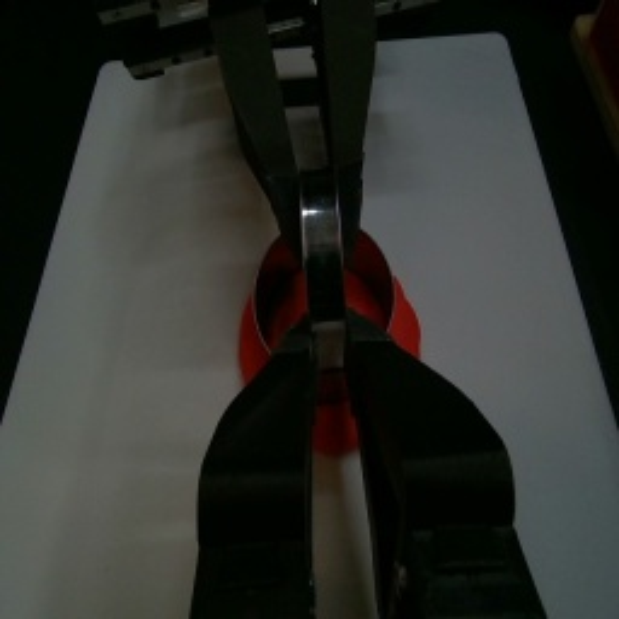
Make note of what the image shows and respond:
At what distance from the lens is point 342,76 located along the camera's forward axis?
0.15 m

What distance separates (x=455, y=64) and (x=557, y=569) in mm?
245

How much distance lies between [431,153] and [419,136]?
0.042ft

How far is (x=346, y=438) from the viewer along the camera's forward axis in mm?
166

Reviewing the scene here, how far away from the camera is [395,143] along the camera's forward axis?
0.825 feet

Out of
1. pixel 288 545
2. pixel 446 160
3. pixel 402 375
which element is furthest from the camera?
pixel 446 160

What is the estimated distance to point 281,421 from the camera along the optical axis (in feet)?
0.28

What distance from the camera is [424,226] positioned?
229 millimetres

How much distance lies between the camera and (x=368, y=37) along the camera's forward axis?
0.16m

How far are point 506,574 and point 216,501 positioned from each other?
5.2cm

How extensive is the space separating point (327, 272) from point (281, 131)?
0.182 ft

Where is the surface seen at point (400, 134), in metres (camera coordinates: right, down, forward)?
(0.063, -0.089, 0.254)

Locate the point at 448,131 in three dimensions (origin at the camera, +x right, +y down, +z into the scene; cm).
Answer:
(9.5, -9.0, 25.4)

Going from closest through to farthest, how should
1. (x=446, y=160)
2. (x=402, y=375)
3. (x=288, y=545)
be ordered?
(x=288, y=545)
(x=402, y=375)
(x=446, y=160)

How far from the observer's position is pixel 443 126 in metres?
0.26

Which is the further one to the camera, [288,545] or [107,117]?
[107,117]

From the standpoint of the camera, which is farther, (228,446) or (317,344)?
(317,344)

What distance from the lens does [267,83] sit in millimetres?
153

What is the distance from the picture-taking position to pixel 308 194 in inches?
4.78

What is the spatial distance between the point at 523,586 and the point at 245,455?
0.05 meters

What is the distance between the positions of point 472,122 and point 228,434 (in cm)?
24.5

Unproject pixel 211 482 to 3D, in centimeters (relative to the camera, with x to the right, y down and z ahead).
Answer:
(-1.8, 2.4, 7.1)

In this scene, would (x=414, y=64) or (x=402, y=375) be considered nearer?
(x=402, y=375)
